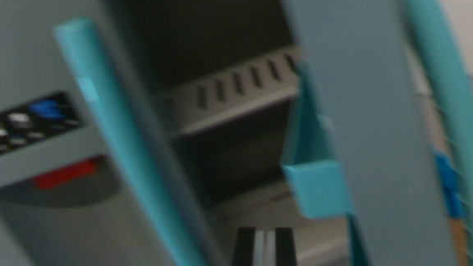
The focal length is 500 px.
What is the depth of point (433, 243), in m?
0.257
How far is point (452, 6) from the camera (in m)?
0.549
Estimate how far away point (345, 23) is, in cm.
21.2
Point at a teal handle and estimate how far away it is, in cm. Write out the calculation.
Location: (75, 35)
Opposite edges: (112, 154), (144, 139)
Span in pixels = sqrt((144 - 112)**2 + (154 - 139)**2) = 35 px
Real span ~ 2.2 cm
Depth = focal length * real span / span in pixels = 500 * 2.2 / 35 = 31.4 cm
